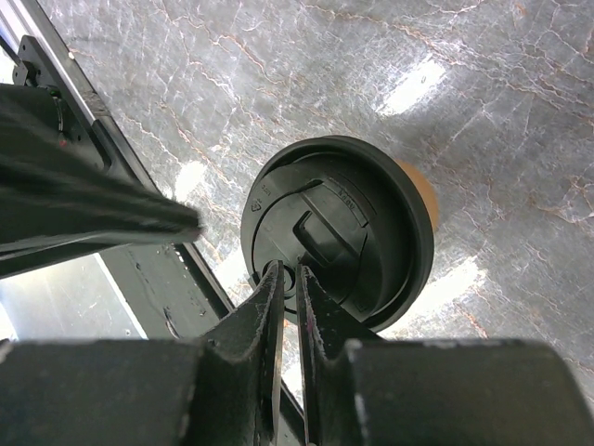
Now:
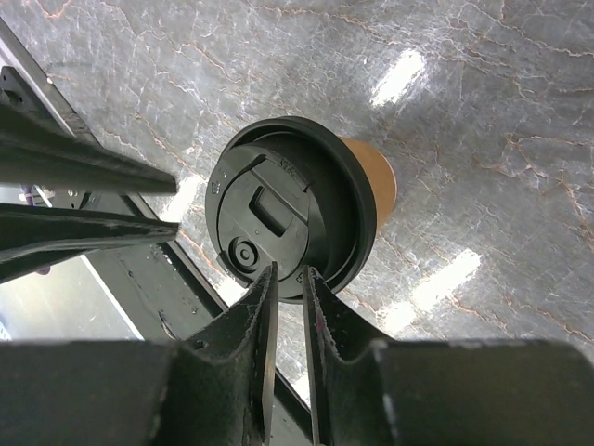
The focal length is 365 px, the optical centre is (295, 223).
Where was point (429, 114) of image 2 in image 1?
[486, 145]
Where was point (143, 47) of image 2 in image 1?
[177, 34]
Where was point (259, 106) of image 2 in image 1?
[298, 111]
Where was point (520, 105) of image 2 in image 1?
[591, 148]
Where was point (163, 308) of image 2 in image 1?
[169, 306]
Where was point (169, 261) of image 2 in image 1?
[180, 259]
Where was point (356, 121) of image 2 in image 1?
[404, 141]
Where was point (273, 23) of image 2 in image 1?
[324, 26]
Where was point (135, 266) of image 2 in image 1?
[143, 259]
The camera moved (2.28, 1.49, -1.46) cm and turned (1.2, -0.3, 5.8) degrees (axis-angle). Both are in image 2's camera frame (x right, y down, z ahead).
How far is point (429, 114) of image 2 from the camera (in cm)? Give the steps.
In image 1: (486, 145)
Lens distortion: small
Corrected for the turn = (486, 145) rotated by (-1.2, 0.3, -5.8) degrees = (479, 134)
Parallax in x = 479 - 429 = 50 px
Pixels from centre = 479 - 295 = 184 px
Depth = (focal length * move right - pixels from centre * move ahead) / parallax = (365 * 2.28 - 184 * (-1.46)) / 50 = (832.2 - (-268.64)) / 50 = 1100.84 / 50 = 22.0 cm
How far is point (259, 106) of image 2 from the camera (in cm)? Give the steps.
In image 1: (298, 111)
Lens distortion: small
Corrected for the turn = (298, 111) rotated by (-1.2, 0.3, -5.8) degrees = (289, 119)
Parallax in x = 289 - 259 = 30 px
Pixels from centre = 289 - 295 = -6 px
Depth = (focal length * move right - pixels from centre * move ahead) / parallax = (365 * 2.28 - (-6) * (-1.46)) / 30 = (832.2 - 8.76) / 30 = 823.44 / 30 = 27.4 cm
